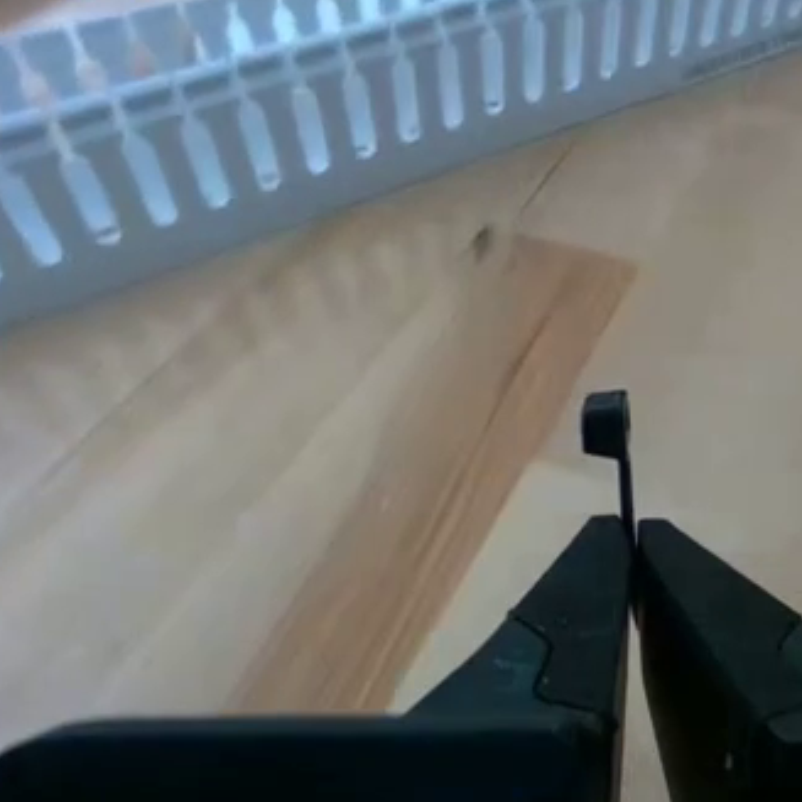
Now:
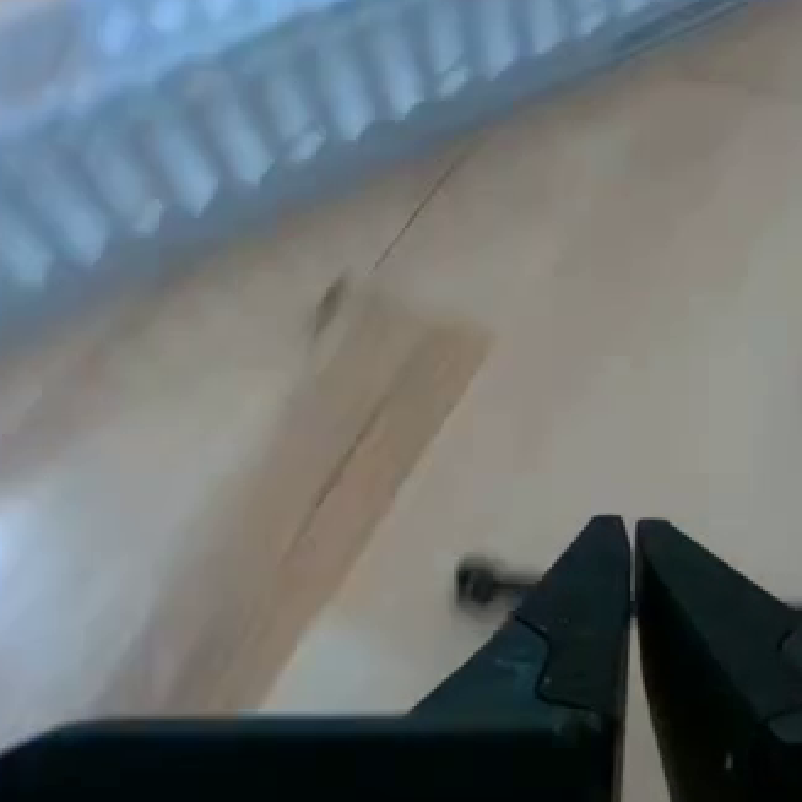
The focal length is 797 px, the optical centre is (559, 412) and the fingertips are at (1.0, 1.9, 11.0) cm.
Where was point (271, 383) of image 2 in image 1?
[434, 303]
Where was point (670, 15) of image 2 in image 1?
[727, 55]
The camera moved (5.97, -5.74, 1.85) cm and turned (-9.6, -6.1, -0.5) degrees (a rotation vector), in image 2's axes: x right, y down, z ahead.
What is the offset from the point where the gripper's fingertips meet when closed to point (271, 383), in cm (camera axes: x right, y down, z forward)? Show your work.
In image 1: (434, 303)
Lens distortion: small
Corrected for the turn = (434, 303) rotated by (9.6, 6.1, 0.5) degrees = (519, 164)
Disparity in x = 519 − 271 = 248 px
Pixels from centre = 519 − 559 = -40 px
Depth = (focal length × move right − pixels from centre × move ahead) / disparity = (797 × 5.97 − (-40) × 1.85) / 248 = (4758.09 − (-74)) / 248 = 4832.09 / 248 = 19.5 cm
Right of the camera = (x − centre x) × depth / focal length = (271 − 559) × 19.5 / 797 = -7.0 cm
Down from the camera = (y − centre y) × depth / focal length = (383 − 412) × 19.5 / 797 = -0.7 cm
From the fingertips = (right, down, depth) − fingertips = (-7.0, -0.7, 19.5) − (1.0, 1.9, 11.0) = (-8.0, -2.6, 8.5) cm
Would the fingertips close on that exact spot? no
